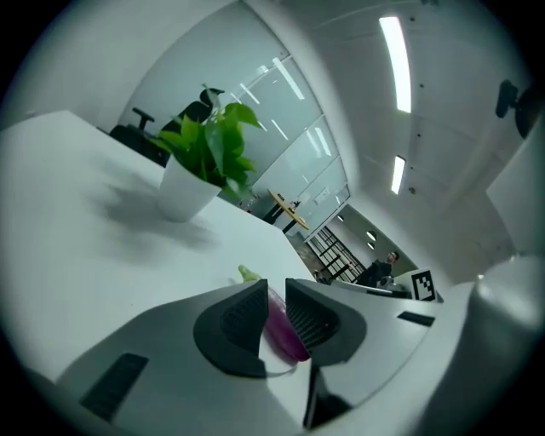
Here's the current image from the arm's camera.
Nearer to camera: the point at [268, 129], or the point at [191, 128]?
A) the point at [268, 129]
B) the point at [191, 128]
B
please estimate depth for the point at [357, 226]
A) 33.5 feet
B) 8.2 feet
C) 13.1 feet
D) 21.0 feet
C
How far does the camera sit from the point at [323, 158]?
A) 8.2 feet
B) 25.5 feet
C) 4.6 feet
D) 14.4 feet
A
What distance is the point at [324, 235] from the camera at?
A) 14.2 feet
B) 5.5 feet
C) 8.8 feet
A
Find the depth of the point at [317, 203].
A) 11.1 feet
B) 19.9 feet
A
